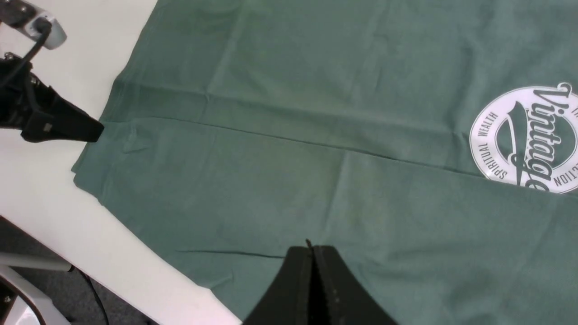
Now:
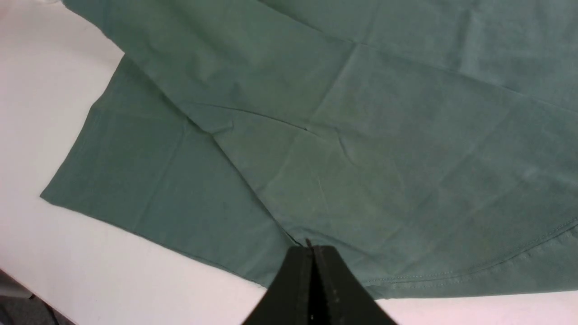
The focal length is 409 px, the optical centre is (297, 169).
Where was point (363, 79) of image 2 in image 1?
[390, 35]
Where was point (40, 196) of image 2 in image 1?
[71, 169]
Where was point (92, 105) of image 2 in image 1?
[116, 78]
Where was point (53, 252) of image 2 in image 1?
[87, 223]
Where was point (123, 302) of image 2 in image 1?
[157, 269]
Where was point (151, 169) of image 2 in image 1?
[176, 140]
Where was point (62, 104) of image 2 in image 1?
[86, 79]
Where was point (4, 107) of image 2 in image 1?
hidden
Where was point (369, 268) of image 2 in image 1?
[400, 230]
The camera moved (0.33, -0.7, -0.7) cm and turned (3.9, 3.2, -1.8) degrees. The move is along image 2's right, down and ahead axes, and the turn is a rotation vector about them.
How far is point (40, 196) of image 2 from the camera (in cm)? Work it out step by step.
Same point in image 1: (71, 169)
Lens distortion: small
Without the rotation = (71, 169) rotated by (-3.9, -3.2, 1.8) degrees = (39, 190)
Parallax in y = 190 - 196 = -6 px, too small to triangulate
Depth by eye ≈ 52.9 cm
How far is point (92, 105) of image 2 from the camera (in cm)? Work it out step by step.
Same point in image 1: (116, 78)
Lens distortion: small
Without the rotation = (116, 78) rotated by (-3.9, -3.2, 1.8) degrees = (93, 99)
Parallax in y = 99 - 105 = -6 px, too small to triangulate
Depth by eye ≈ 55.9 cm
